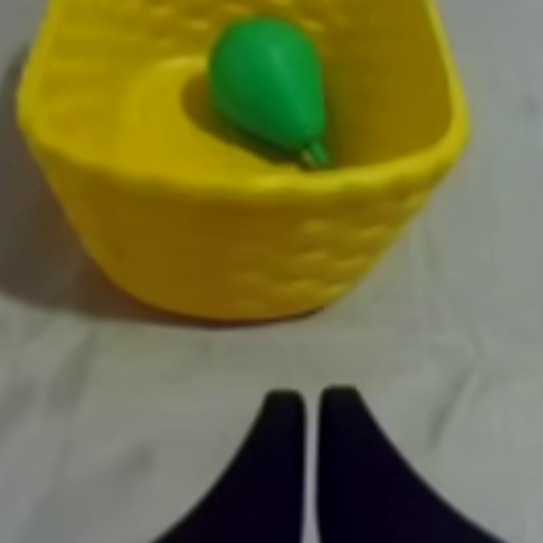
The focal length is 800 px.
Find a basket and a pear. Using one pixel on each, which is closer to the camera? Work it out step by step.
Basket: pixel (238, 244), depth ≈ 31.7 cm
Pear: pixel (269, 87), depth ≈ 43.4 cm
Depths: 31.7 < 43.4
Answer: basket
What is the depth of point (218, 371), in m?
0.364
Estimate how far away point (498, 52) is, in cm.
56.2
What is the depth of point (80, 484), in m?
0.319
